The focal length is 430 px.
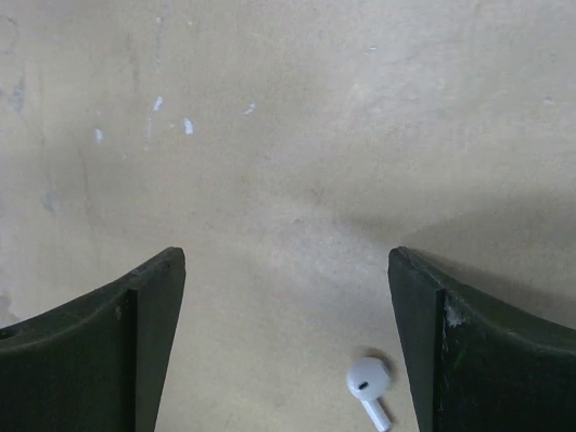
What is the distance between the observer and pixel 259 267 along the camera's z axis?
0.191 meters

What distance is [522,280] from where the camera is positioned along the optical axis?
0.131 m

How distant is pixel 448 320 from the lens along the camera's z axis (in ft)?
0.317

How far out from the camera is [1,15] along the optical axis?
25.8 cm

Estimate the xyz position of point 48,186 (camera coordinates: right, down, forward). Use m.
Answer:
(-0.158, -0.020, 0.279)

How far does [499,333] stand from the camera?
76 mm

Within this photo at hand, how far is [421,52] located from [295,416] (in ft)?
0.550

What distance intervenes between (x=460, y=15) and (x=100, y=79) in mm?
179

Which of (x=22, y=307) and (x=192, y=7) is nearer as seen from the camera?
(x=192, y=7)

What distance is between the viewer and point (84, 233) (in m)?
0.269

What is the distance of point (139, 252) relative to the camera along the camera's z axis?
0.789 feet

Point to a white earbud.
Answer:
[367, 385]

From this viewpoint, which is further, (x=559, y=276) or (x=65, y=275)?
(x=65, y=275)

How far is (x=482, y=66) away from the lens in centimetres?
12.2

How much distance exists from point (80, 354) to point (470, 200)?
0.376 feet

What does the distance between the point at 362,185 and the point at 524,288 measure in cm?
6.1

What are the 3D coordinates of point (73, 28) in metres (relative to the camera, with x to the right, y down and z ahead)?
(-0.114, -0.099, 0.223)

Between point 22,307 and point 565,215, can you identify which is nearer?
point 565,215
